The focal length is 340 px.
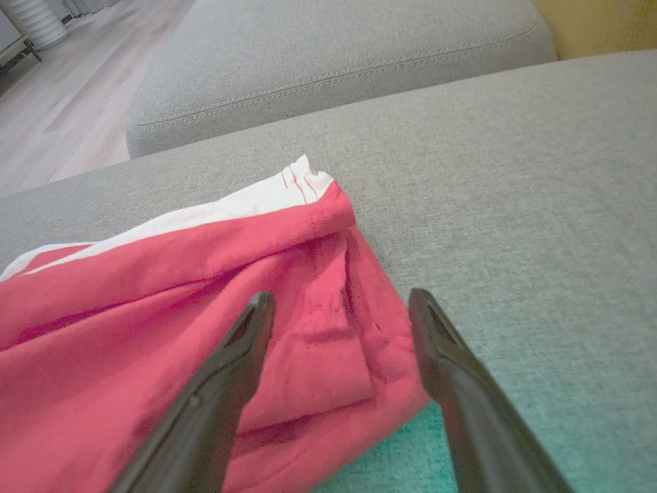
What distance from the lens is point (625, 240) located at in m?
0.132

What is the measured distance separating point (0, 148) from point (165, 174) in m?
1.832

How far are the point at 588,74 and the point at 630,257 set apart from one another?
171mm

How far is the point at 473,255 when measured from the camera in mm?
142

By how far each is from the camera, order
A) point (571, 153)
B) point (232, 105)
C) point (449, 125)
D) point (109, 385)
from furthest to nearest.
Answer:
point (232, 105), point (449, 125), point (571, 153), point (109, 385)

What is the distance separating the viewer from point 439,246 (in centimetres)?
14.8

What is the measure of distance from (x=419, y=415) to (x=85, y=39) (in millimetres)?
3170

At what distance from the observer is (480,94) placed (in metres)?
0.237

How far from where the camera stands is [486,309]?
12.5 centimetres

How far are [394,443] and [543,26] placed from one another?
0.468m

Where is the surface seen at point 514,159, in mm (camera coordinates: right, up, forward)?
(97, 45, 177)

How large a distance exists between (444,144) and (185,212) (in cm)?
14.9

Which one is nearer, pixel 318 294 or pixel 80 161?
pixel 318 294

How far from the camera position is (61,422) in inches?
4.38

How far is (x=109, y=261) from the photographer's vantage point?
0.444ft

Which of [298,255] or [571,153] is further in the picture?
[571,153]

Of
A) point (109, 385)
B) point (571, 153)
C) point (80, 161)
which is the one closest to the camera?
point (109, 385)

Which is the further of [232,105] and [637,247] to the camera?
[232,105]

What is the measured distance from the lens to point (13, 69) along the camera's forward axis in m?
2.383

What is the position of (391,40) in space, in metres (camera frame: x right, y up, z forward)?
(0.069, 0.225, 0.383)

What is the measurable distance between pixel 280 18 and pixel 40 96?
2021mm

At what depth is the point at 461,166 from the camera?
0.182m

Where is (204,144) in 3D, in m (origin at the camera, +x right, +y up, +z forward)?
(-0.101, 0.082, 0.282)
